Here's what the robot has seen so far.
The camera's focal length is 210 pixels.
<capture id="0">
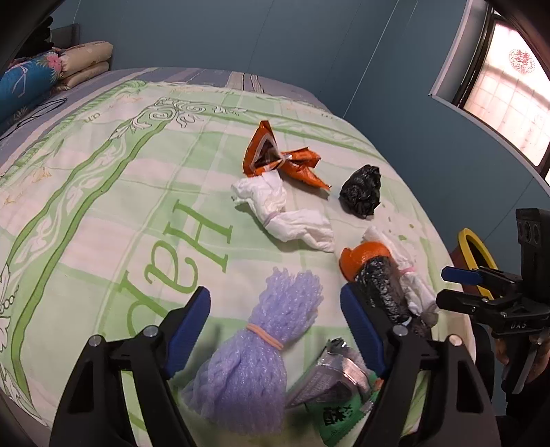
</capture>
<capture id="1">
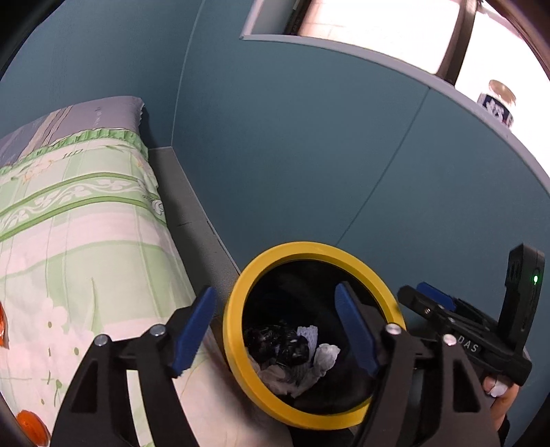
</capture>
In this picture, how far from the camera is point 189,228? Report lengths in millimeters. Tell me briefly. Approximately 985 millimetres.
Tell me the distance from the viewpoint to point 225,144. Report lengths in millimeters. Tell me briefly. Looks like 764 millimetres.
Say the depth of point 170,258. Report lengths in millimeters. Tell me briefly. 308 millimetres from the camera.
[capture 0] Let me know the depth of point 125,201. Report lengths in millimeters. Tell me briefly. Maybe 198 millimetres.
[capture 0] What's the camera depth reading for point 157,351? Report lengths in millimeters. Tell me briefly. 63 millimetres or so.
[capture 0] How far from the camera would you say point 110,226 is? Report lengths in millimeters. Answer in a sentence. I'd estimate 167 millimetres.
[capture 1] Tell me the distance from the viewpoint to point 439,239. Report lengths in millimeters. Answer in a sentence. It's about 278 millimetres away.
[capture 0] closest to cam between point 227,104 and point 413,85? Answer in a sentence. Point 227,104 is the nearer one.
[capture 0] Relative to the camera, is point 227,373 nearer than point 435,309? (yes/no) Yes.
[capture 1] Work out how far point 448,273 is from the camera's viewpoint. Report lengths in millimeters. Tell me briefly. 273 millimetres.
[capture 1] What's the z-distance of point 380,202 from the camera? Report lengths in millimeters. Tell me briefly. About 359 millimetres.
